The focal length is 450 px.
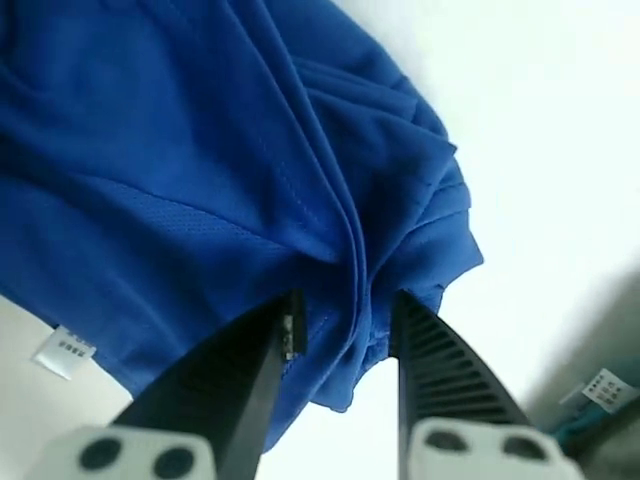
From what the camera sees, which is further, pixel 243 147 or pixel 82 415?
pixel 82 415

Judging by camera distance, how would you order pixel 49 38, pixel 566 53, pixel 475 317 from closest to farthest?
pixel 49 38 → pixel 566 53 → pixel 475 317

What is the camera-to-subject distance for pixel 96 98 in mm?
121

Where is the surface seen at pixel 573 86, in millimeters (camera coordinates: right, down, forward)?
(77, -48, 142)

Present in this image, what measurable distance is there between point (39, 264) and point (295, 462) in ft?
0.448

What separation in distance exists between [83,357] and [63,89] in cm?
7.7

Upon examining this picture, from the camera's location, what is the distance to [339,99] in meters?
0.129

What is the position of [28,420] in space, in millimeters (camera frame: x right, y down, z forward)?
(-130, 78, 194)

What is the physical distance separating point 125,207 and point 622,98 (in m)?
0.157

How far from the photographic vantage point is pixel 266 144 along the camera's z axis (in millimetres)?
126

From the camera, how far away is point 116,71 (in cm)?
12.1

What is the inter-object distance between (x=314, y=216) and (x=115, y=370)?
0.260 feet

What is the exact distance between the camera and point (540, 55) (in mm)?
139

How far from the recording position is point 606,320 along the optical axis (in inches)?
6.85

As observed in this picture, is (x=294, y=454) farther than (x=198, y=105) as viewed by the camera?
Yes

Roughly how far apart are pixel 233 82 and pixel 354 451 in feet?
0.530

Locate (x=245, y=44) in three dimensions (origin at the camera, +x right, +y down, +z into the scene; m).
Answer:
(-0.022, -0.050, 0.117)

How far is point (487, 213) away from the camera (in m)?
0.159

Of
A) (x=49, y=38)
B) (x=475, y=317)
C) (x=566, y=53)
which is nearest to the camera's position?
(x=49, y=38)

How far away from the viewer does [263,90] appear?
12.1 centimetres

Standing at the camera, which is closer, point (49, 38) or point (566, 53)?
point (49, 38)

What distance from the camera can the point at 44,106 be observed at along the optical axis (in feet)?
0.391

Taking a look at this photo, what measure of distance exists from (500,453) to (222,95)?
0.347 ft
